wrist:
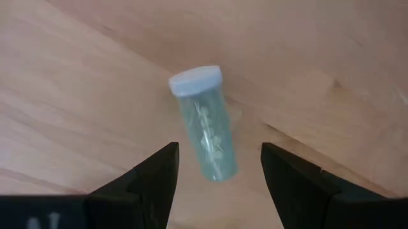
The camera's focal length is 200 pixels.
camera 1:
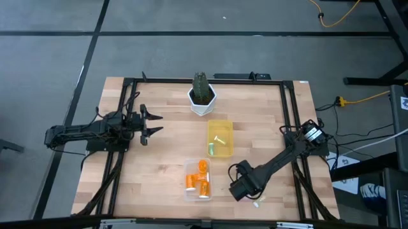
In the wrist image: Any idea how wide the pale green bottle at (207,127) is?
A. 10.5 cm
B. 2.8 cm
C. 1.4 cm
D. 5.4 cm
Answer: B
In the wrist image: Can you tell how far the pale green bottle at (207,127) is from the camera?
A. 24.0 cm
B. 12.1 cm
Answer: B
